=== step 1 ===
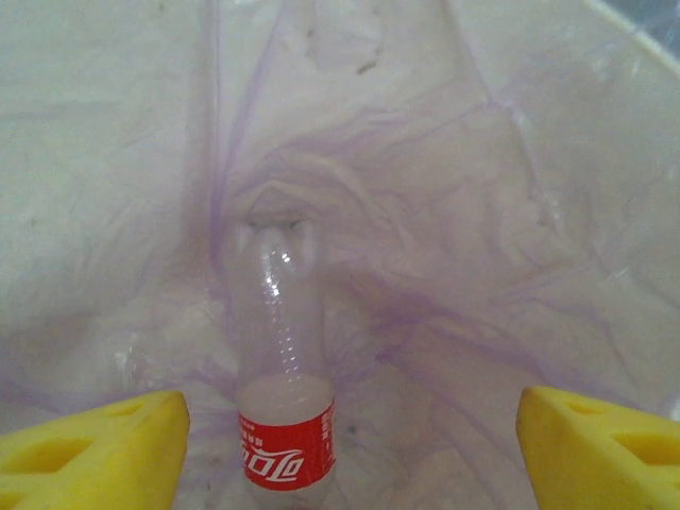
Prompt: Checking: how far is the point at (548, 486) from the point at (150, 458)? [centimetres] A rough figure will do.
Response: 8 cm

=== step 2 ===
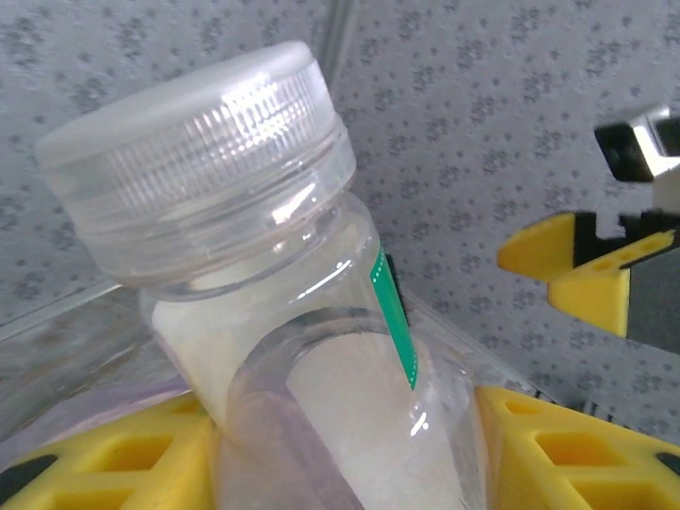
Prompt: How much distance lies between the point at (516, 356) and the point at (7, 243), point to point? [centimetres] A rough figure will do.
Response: 85 cm

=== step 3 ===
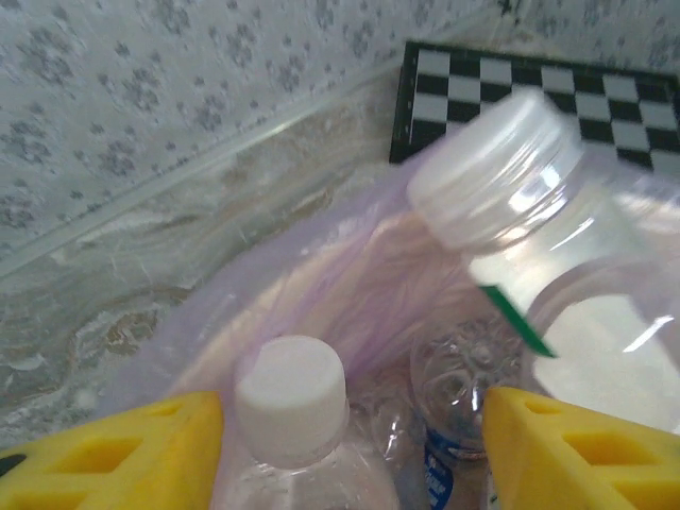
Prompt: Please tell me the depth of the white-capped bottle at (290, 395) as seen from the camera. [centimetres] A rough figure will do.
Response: 10 cm

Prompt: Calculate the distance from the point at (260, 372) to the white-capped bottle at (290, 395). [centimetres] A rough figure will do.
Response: 1 cm

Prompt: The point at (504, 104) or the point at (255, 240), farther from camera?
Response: the point at (255, 240)

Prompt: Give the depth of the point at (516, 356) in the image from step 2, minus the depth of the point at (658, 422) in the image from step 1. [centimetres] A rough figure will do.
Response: 75 cm

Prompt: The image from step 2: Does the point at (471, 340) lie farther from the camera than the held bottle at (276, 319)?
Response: yes

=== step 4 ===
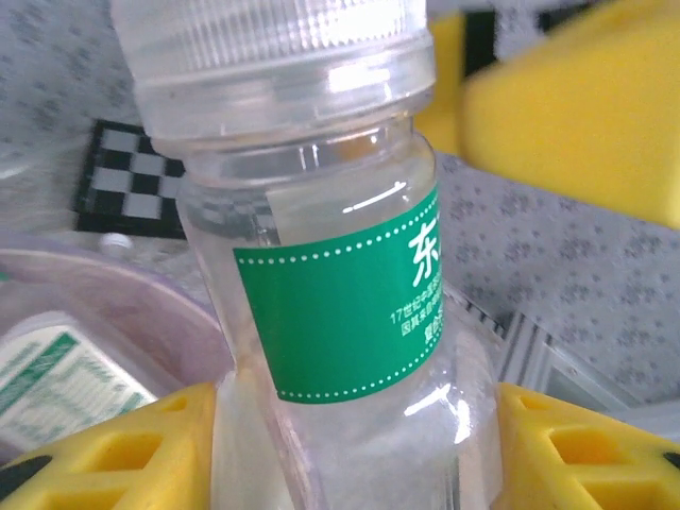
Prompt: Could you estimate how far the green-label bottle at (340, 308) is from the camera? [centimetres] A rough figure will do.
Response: 7 cm

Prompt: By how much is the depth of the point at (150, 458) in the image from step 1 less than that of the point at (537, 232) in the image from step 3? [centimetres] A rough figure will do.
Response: 3 cm

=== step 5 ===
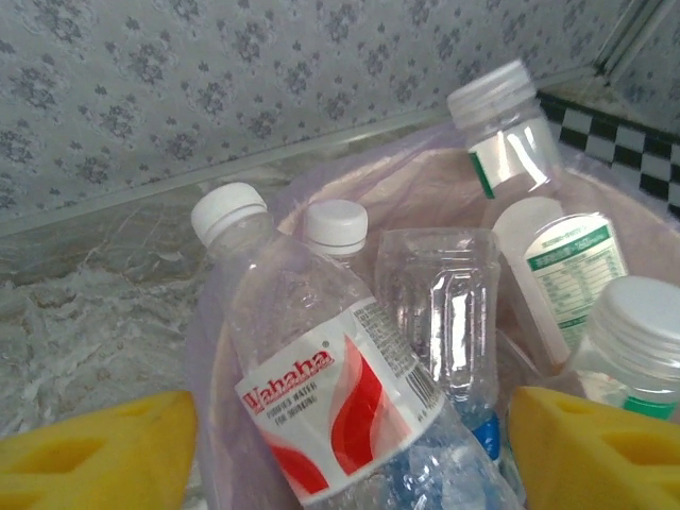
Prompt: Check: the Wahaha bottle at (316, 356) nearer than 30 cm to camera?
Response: yes

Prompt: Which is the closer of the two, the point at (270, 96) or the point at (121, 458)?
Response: the point at (121, 458)

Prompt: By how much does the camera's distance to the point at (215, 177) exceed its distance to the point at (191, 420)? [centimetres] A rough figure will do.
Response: 50 cm

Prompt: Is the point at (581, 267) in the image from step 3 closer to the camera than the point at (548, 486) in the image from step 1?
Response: no

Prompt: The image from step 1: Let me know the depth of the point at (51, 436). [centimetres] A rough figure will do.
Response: 7 cm

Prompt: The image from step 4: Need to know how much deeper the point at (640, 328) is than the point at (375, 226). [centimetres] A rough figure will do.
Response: 60 cm

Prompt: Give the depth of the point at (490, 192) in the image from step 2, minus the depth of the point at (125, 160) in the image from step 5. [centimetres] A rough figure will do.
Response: 17 cm

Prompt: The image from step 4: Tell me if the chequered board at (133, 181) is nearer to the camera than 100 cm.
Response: yes

